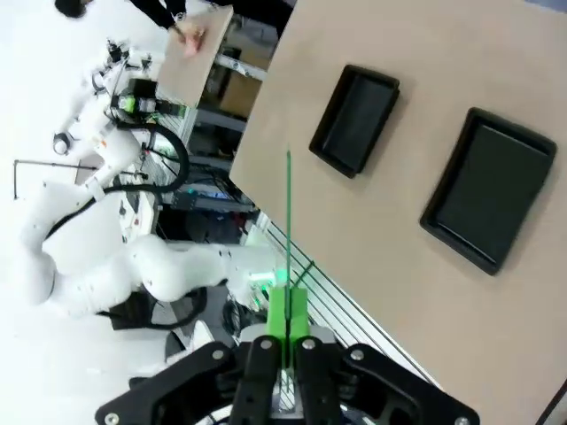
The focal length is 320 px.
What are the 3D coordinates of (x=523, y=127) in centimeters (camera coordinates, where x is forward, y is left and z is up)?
(31.4, -31.1, 12.2)

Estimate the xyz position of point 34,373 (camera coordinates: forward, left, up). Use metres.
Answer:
(1.946, 2.215, -1.350)

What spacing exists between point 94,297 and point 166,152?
1.270m

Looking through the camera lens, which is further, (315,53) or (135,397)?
(315,53)

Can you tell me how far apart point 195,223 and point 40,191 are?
198.5 cm

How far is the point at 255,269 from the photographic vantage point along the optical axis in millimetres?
884

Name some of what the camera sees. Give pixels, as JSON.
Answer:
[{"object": "held BCB", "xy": [288, 229]}]

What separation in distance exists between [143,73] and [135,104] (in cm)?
12.7

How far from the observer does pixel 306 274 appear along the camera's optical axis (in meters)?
0.814

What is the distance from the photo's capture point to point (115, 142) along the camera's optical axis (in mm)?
657

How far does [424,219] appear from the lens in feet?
1.392

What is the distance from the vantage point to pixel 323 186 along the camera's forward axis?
2.042 feet

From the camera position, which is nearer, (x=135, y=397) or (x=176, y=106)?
(x=135, y=397)

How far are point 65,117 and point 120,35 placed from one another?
1.736 meters

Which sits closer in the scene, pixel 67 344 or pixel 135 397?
pixel 135 397

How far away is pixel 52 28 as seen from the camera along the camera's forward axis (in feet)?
6.579

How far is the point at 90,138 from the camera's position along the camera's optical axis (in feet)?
2.063

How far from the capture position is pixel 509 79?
0.342 meters
